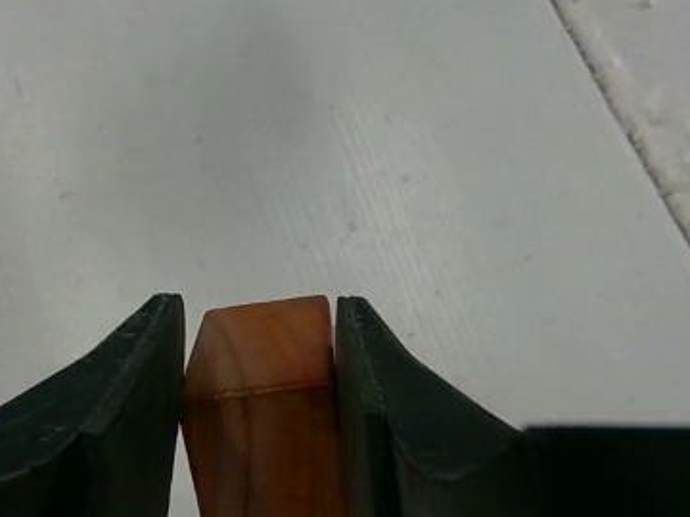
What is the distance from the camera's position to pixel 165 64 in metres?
0.37

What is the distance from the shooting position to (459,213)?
0.37 metres

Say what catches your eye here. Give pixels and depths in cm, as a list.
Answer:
- dark reddish-brown wedge (265, 427): 14.6 cm

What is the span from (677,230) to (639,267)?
1.15 inches

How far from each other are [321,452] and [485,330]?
0.21 metres

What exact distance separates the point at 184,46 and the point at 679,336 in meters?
0.28

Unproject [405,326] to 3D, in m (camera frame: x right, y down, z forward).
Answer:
(0.027, 0.031, 0.349)

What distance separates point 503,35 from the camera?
0.40 metres

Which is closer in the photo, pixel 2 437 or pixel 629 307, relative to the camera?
pixel 2 437

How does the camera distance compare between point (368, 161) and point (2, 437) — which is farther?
point (368, 161)

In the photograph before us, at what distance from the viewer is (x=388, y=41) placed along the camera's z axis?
0.39m

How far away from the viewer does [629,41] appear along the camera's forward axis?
1.322 feet

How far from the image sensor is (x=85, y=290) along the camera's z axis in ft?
1.10

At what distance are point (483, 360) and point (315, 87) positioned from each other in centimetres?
15.7

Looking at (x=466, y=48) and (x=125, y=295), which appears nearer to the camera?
(x=125, y=295)

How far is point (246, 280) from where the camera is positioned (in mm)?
346

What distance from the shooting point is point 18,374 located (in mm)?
322

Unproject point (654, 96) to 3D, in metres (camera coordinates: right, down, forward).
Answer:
(0.161, -0.085, 0.396)
